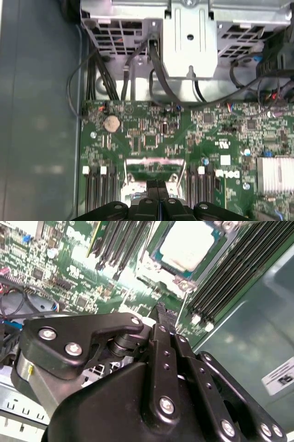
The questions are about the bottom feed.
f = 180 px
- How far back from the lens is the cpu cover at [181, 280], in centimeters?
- 20.3 cm
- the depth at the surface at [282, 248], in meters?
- 0.183 m
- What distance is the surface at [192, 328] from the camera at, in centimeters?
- 24.4 cm
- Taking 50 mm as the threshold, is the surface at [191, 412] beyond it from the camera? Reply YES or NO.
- YES
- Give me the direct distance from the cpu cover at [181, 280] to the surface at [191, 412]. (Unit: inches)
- 6.2 in
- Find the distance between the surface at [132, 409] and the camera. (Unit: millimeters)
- 64 mm
